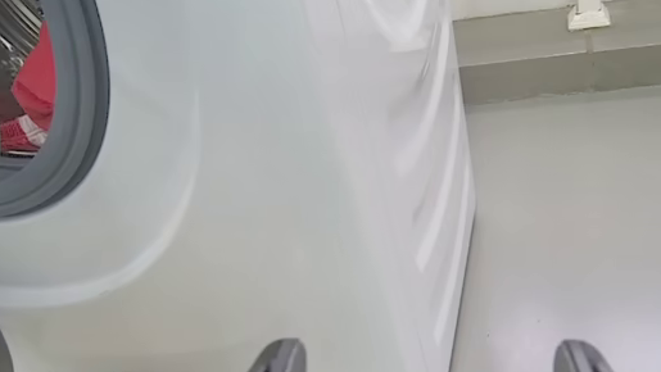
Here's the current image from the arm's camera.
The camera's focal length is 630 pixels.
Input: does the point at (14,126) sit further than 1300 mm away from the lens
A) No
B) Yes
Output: A
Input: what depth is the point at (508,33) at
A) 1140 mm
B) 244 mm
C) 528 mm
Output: A
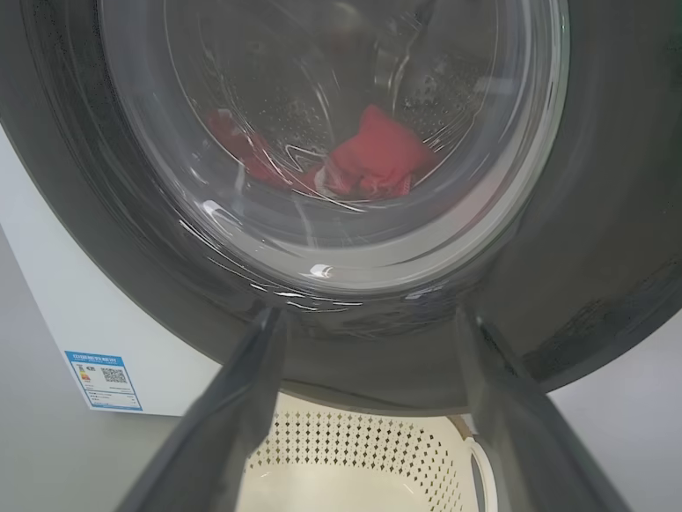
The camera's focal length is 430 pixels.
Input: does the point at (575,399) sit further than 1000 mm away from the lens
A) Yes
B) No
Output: B
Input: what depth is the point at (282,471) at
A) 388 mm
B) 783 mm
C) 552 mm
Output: C
